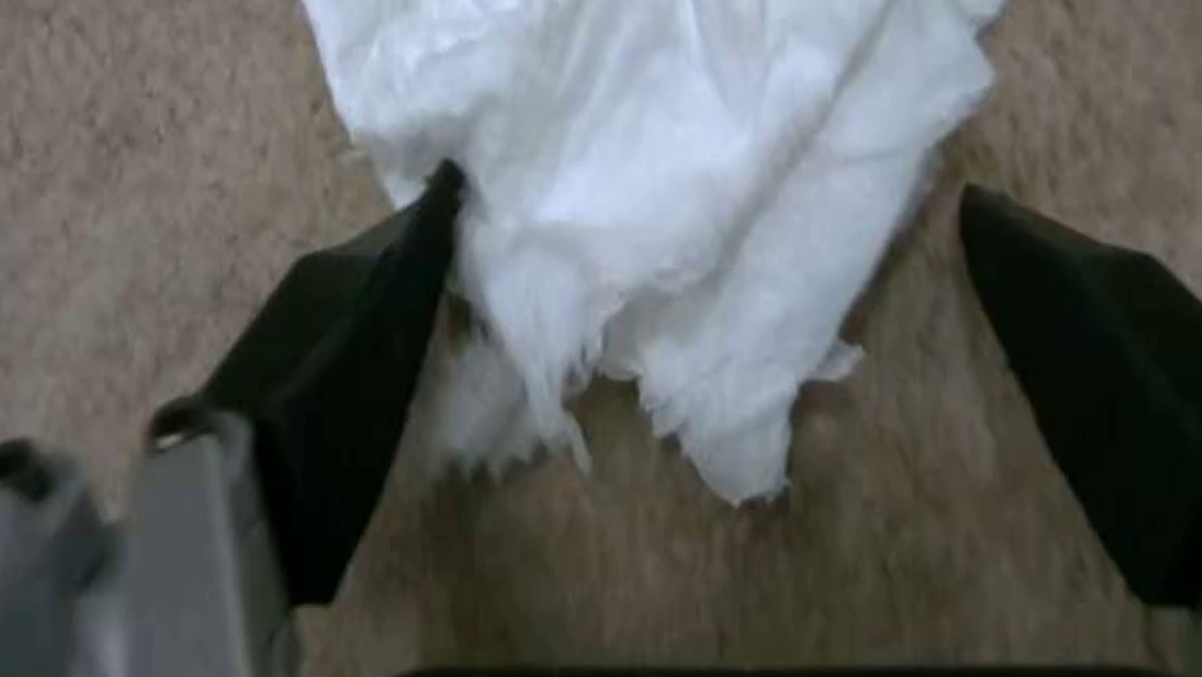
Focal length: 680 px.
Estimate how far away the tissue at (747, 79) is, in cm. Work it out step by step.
Actual size ≈ 12.1 cm
Endpoints: (383, 189), (1003, 3)
Size in the image = √((1003 - 383)² + (189 - 3)²) = 647 px
Distance = focal length · actual size / size in the image = 680 · 12.1 / 647 = 12.7 cm
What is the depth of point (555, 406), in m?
0.118
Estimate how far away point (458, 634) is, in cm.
12.3
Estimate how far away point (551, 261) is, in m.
0.119
